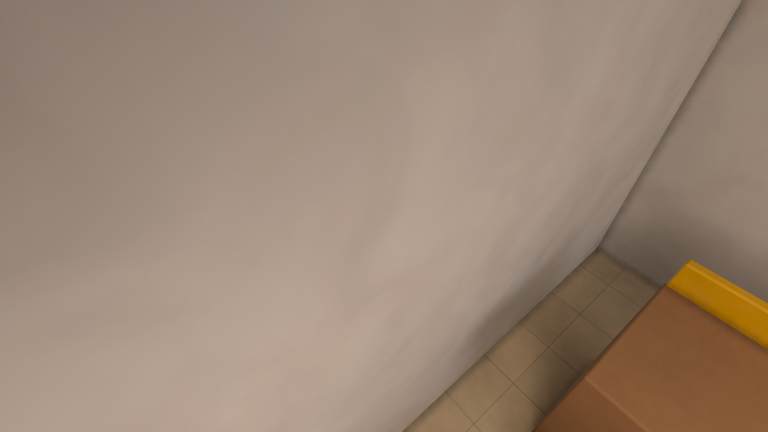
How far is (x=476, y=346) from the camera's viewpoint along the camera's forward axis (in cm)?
182.1

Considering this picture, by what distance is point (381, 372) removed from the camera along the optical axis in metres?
1.153

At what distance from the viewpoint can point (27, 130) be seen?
29.6 cm

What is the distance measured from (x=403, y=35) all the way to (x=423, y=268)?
573 mm

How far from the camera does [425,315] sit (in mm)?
1116

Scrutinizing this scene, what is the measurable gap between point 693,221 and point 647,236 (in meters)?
0.267

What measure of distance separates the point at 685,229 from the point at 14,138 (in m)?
2.497

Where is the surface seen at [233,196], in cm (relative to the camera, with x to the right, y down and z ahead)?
(-18.2, -2.4, 45.2)

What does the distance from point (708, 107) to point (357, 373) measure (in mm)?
1817

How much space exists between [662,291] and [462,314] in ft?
2.491

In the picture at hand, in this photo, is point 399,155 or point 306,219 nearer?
point 306,219

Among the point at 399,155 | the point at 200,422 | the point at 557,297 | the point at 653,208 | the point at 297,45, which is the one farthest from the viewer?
the point at 557,297

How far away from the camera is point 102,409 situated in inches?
20.13

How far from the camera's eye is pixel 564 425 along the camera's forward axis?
4.864ft

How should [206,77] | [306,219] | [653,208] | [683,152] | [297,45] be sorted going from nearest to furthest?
[206,77], [297,45], [306,219], [683,152], [653,208]

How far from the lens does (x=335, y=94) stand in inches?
18.24

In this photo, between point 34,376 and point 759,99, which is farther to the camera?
point 759,99

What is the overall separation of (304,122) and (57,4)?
237 mm

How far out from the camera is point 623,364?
1233 millimetres

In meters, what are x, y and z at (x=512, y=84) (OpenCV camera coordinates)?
(0.242, -0.248, 0.707)

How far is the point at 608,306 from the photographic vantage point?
7.218 ft

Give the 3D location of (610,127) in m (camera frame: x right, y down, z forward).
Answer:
(0.743, -0.290, 1.229)

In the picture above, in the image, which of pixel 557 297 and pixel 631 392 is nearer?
pixel 631 392
